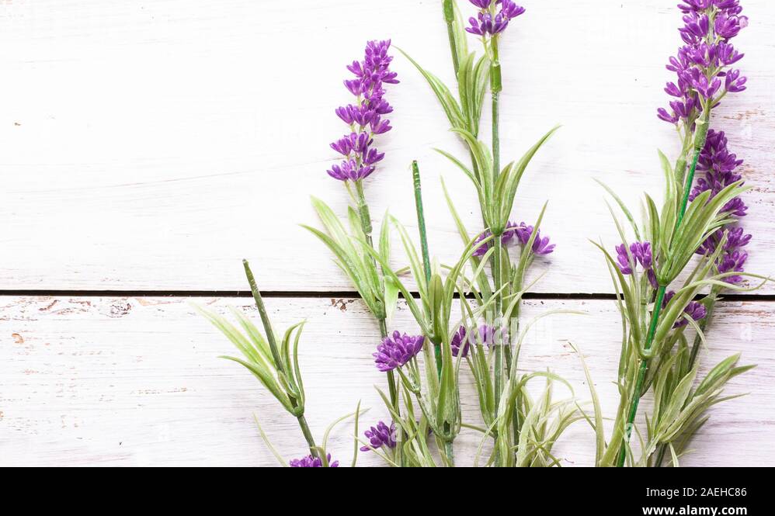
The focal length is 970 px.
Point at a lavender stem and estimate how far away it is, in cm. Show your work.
Location: (277, 356)
Endpoints: (243, 260), (324, 465)
Size in the image = √((324 − 243)² + (465 − 260)²) = 220 px
Actual size ≈ 6.9 cm
Depth = focal length × actual size ÷ size in the image = 970 × 6.9 ÷ 220 = 30.4 cm
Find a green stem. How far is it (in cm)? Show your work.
Location: (499, 254)
Endpoints: (493, 36), (499, 465)
Size in the image = √((499 − 493)² + (465 − 36)²) = 429 px
Actual size ≈ 13.9 cm
Depth = focal length × actual size ÷ size in the image = 970 × 13.9 ÷ 429 = 31.4 cm
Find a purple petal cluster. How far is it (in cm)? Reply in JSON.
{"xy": [705, 36], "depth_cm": 29.8}
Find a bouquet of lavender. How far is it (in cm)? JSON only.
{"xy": [509, 240], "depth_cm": 32.5}
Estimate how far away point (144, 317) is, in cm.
33.5
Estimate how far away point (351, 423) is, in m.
0.33
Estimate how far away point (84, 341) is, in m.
0.34
